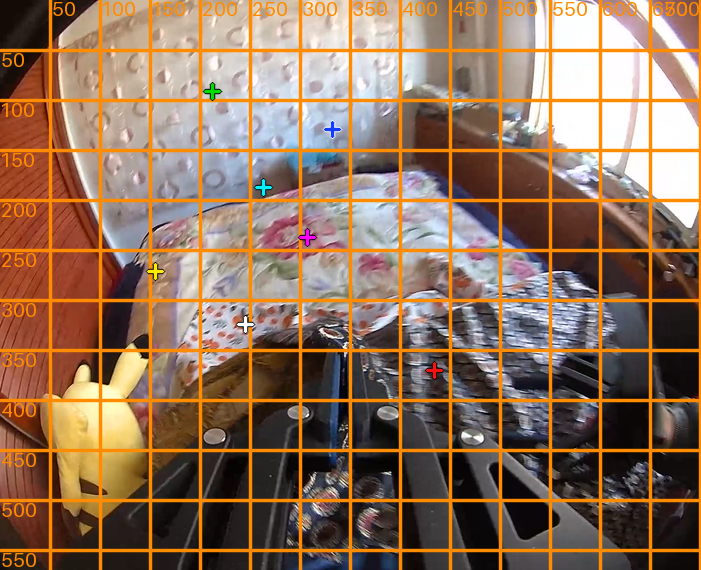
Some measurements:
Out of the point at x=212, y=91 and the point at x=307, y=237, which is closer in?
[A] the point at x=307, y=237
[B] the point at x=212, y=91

[A] the point at x=307, y=237

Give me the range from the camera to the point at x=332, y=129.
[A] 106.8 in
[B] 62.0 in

[B] 62.0 in

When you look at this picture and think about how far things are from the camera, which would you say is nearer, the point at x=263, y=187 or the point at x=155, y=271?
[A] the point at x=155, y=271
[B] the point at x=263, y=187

[A] the point at x=155, y=271

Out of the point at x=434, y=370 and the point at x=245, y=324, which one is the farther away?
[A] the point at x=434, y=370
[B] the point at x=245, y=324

[B] the point at x=245, y=324

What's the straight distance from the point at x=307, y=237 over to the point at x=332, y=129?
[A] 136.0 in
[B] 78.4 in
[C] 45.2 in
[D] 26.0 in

[C] 45.2 in

